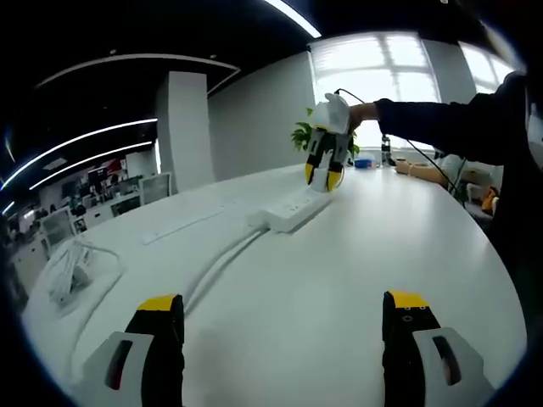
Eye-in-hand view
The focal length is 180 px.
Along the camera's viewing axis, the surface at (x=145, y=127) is 3.8 m out.
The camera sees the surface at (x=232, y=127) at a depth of 3.0 m.
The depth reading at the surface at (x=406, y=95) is 1.4 m.
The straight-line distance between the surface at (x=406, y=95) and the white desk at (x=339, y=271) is 2.5 m.
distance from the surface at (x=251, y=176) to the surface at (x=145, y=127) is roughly 5.2 m
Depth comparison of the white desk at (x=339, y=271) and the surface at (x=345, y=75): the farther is the surface at (x=345, y=75).
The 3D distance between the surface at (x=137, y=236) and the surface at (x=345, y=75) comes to 2.7 m.
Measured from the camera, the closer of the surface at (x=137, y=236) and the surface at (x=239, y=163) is the surface at (x=137, y=236).
